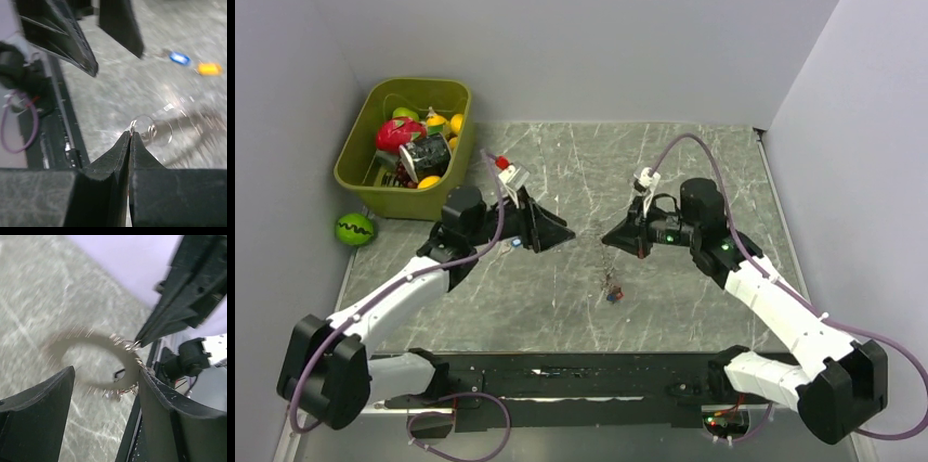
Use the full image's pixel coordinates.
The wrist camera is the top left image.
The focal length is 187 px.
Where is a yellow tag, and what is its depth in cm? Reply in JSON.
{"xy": [208, 69], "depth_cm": 39.4}
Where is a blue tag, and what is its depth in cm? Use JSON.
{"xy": [179, 58], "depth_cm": 42.3}
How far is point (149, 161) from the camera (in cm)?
8.6
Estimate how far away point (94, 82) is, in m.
0.48
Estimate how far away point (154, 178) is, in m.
0.03
